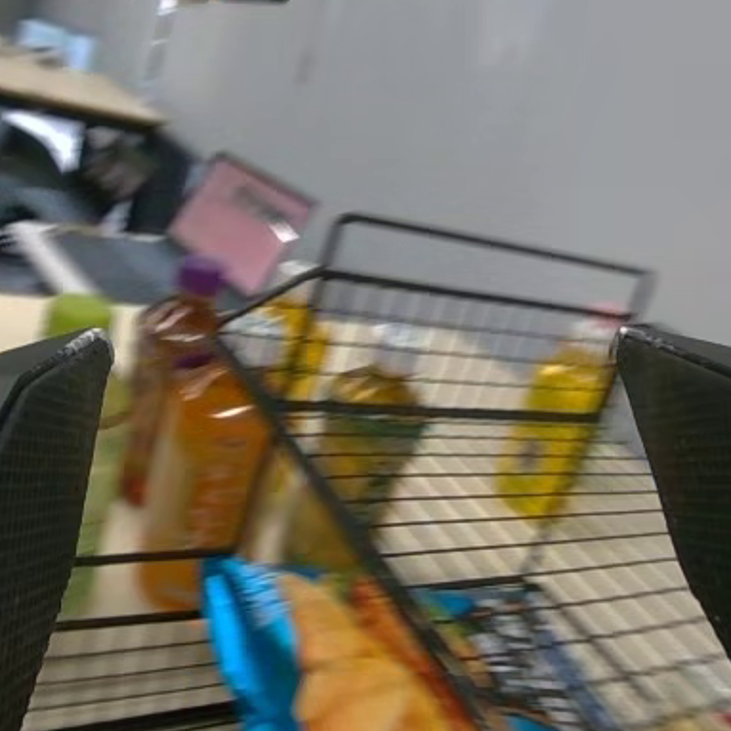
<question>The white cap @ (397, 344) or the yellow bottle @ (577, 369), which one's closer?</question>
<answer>Should be the white cap.</answer>
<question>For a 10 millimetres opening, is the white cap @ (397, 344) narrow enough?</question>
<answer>No.</answer>
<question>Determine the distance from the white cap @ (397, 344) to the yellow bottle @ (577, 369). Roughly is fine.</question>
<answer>About 0.20 metres, straight-line.</answer>
